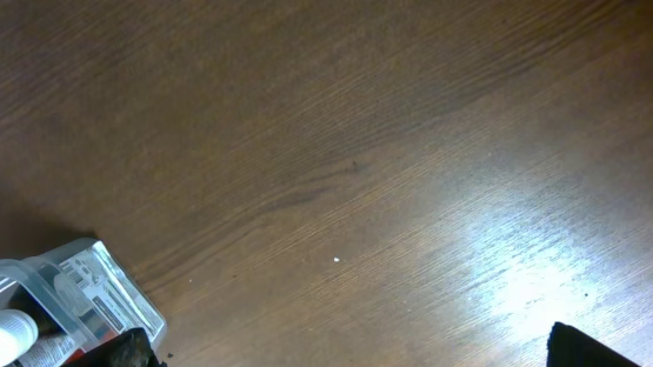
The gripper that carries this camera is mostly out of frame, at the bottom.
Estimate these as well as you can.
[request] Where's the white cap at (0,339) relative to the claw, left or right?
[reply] left
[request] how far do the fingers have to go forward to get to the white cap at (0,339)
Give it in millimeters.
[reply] 97
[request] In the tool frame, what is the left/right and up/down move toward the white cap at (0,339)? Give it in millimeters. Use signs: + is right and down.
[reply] (-197, 90)
